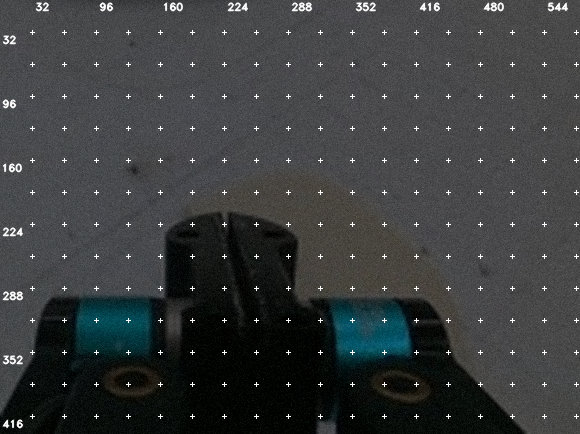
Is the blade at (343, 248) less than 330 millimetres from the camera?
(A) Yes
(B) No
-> A
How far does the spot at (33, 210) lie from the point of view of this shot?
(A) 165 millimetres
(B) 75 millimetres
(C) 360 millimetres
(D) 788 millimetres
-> A
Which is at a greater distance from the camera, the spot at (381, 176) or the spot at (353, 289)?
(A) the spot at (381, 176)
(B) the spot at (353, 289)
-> A
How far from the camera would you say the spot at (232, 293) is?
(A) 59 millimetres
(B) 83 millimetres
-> B
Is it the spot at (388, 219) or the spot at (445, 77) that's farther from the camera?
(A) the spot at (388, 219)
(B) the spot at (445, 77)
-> B
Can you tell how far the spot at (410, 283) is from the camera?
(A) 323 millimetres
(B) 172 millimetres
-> B
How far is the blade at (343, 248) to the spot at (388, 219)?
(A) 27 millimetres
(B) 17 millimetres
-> B
